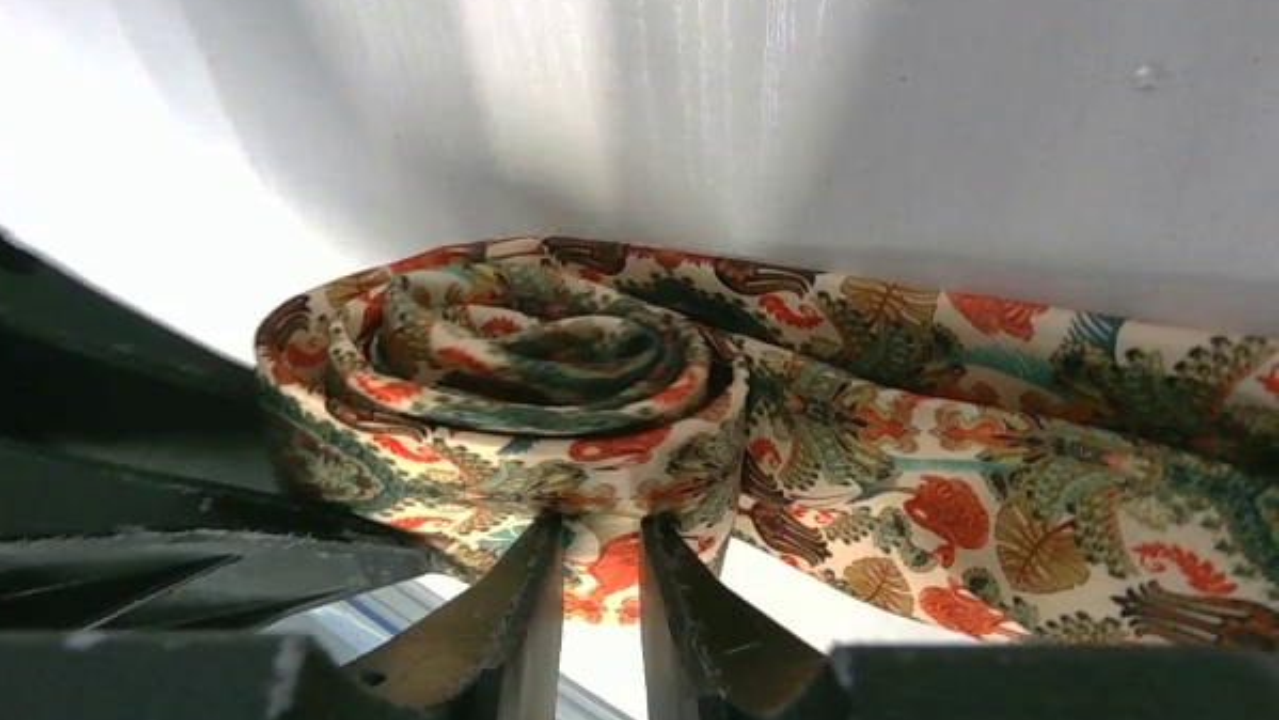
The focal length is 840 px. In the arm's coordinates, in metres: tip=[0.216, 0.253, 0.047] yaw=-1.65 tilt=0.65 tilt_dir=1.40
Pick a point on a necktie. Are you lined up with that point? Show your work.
Necktie: at (991, 468)
Spot straight below the gripper: (687, 400)
Offset right in the image ≈ 0.055 m
Offset up in the image ≈ 0.032 m, after correcting for the viewing angle (in raw pixels, the point is below the landing spot)
Image right, in the arm's axes = (cos(yaw), sin(yaw)) = (cos(-1.65), sin(-1.65)) = (-0.079, -0.997)
Image up, in the arm's axes = (-sin(yaw), cos(yaw)) = (0.997, -0.079)
Move = offset right × image right + offset up × image up = 0.055 × (-0.079, -0.997) + 0.032 × (0.997, -0.079) = (0.028, -0.057) m
Goal = tip + move = (0.216, 0.253) + (0.028, -0.057) = (0.244, 0.196) m
Distance to move = √(0.028² + (-0.057)²) = 0.064 m
Lined up (within 0.02 m)? 0.064 ≥ 0.02, so no
